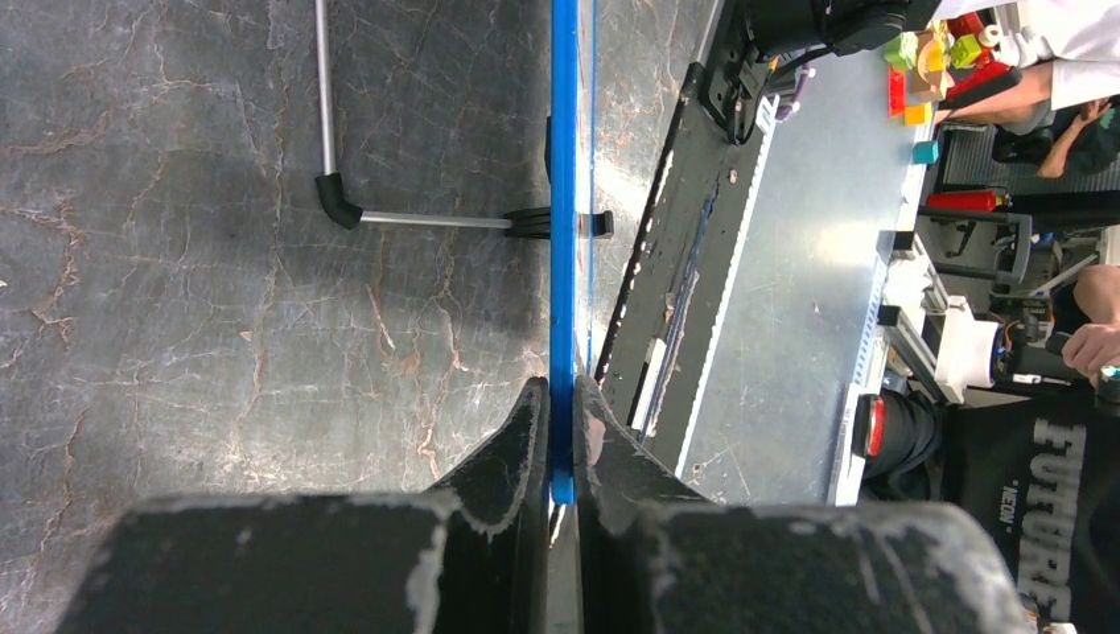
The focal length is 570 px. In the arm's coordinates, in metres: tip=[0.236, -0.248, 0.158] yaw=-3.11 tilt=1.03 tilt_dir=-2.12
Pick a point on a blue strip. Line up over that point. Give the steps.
Blue strip: at (565, 300)
Going straight down, the gripper lands at: (341, 341)
Offset right in the image ≈ -0.010 m (measured in the arm's xy plane; from this camera angle, the point appears right of the landing spot)
Offset up in the image ≈ 0.024 m
Image right, in the arm's axes = (cos(yaw), sin(yaw)) = (cos(-3.11), sin(-3.11)) = (-1.000, -0.032)
Image up, in the arm's axes = (-sin(yaw), cos(yaw)) = (0.032, -1.000)
Move = offset right · image right + offset up · image up = -0.010 · (-1.000, -0.032) + 0.024 · (0.032, -1.000) = (0.011, -0.024) m
New position = tip + move = (0.236, -0.248) + (0.011, -0.024) = (0.247, -0.272) m
Distance to move = √(0.011² + (-0.024)²) = 0.026 m
Already lined up (within 0.02 m)? 0.026 ≥ 0.02, so no
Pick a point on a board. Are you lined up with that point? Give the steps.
Board: at (565, 42)
Going straight down, the gripper lands at: (341, 341)
Offset right in the image ≈ -0.010 m (measured in the arm's xy plane; from this camera angle, the point appears right of the landing spot)
Offset up in the image ≈ 0.080 m
Image right, in the arm's axes = (cos(yaw), sin(yaw)) = (cos(-3.11), sin(-3.11)) = (-1.000, -0.032)
Image up, in the arm's axes = (-sin(yaw), cos(yaw)) = (0.032, -1.000)
Move = offset right · image right + offset up · image up = -0.010 · (-1.000, -0.032) + 0.080 · (0.032, -1.000) = (0.013, -0.080) m
New position = tip + move = (0.236, -0.248) + (0.013, -0.080) = (0.249, -0.328) m
Distance to move = √(0.013² + (-0.080)²) = 0.081 m
Lined up (within 0.02 m)? 0.081 ≥ 0.02, so no
